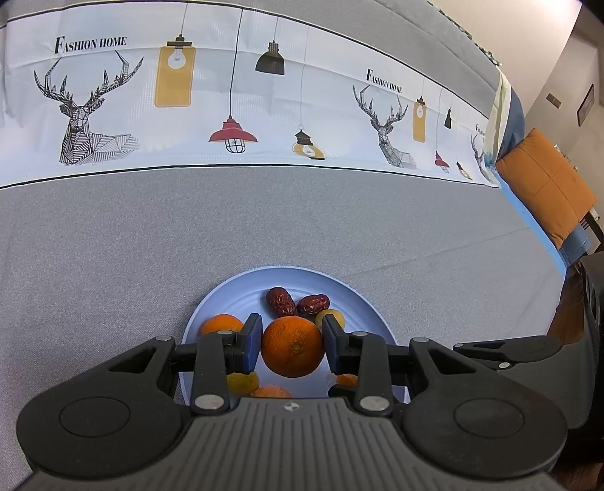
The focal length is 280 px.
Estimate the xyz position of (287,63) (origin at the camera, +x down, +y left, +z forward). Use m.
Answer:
(-0.349, 0.012, 0.433)

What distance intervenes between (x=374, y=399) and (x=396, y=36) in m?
0.742

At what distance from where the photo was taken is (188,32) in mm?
330

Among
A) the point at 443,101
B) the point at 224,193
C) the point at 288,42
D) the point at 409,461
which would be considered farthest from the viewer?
the point at 443,101

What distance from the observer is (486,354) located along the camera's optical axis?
0.487 ft

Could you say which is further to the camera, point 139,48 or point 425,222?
point 425,222

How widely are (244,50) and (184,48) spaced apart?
0.104 m

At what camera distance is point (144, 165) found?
1.085 feet

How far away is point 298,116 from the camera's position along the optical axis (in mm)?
485

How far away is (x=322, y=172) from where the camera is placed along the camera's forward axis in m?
0.458

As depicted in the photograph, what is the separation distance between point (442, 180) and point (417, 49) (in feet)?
1.211

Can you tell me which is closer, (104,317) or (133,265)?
(104,317)

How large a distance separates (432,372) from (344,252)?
0.943 feet

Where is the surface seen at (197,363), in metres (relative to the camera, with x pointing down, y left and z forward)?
(0.034, 0.030, 0.079)

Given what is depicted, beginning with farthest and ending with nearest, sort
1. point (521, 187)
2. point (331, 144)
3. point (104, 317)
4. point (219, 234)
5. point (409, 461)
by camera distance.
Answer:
point (521, 187)
point (331, 144)
point (219, 234)
point (104, 317)
point (409, 461)

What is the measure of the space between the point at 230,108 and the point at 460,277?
0.478 meters

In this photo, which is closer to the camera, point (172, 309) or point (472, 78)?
point (172, 309)

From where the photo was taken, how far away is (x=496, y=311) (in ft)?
1.280

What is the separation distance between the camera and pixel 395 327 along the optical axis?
0.995 ft

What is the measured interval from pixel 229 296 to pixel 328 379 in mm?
117

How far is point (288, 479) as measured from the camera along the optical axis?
0.125 feet

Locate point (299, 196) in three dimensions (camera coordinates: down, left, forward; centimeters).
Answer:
(-7.9, -0.8, 39.4)

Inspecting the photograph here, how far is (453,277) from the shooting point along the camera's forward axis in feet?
1.321
